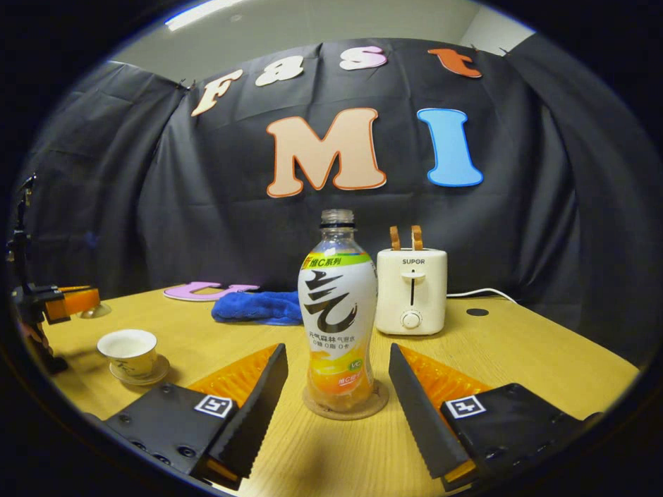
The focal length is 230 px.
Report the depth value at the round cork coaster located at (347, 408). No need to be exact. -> Roughly 7 in.
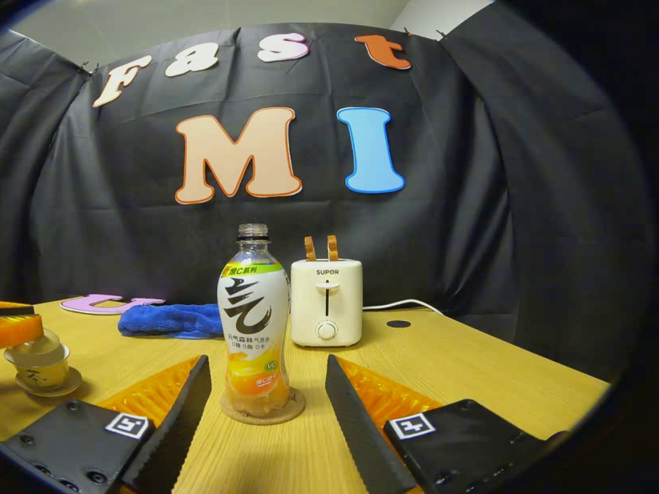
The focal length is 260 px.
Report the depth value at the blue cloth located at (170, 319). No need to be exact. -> Roughly 16 in.
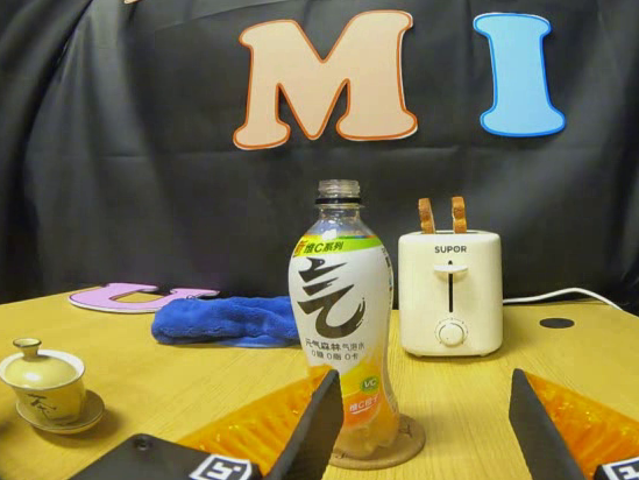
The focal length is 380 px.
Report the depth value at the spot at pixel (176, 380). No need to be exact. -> Roughly 15 in.
